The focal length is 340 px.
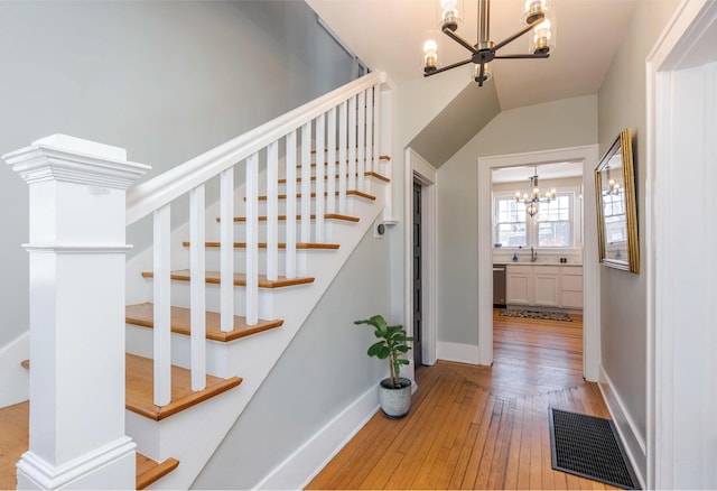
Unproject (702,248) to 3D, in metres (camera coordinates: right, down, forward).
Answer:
(1.42, 0.01, 1.41)

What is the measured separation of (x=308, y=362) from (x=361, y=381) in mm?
683

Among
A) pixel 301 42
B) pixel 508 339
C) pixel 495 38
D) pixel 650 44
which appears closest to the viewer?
pixel 650 44

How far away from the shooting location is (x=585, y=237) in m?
3.10

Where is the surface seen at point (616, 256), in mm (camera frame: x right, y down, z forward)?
(1670, 69, 2217)

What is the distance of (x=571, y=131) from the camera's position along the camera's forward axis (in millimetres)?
3156

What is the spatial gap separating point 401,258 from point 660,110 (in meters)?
1.74

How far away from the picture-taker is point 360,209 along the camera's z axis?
2.33 m

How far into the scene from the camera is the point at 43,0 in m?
1.57

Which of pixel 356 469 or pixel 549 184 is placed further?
pixel 549 184

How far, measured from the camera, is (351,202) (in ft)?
7.34

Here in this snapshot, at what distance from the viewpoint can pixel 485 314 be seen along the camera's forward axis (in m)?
3.50

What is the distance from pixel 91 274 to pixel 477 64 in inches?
65.8

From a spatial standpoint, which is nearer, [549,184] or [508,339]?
[508,339]

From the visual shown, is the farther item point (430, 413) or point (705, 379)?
point (430, 413)

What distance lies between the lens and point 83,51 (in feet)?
5.58

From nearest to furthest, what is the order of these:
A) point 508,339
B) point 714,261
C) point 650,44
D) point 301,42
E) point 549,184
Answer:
point 714,261, point 650,44, point 301,42, point 508,339, point 549,184

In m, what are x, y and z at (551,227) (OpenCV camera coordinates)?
(4.04, -0.39, 7.16)

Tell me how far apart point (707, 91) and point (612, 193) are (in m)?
0.90

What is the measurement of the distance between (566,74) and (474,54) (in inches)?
68.0

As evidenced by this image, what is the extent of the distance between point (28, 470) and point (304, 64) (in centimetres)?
334

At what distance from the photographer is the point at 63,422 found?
2.59ft

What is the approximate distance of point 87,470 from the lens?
820mm
